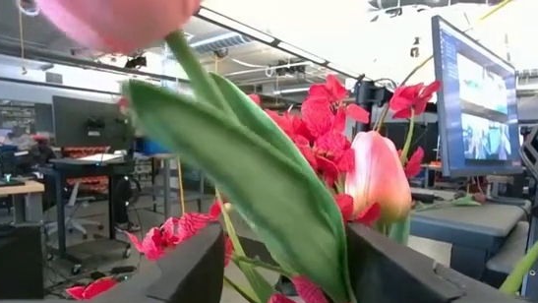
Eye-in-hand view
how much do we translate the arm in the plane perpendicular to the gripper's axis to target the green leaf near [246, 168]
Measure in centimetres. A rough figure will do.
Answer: 1 left, then 3 up
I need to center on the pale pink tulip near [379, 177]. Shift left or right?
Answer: right
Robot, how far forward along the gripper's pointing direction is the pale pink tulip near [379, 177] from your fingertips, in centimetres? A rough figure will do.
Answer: 4
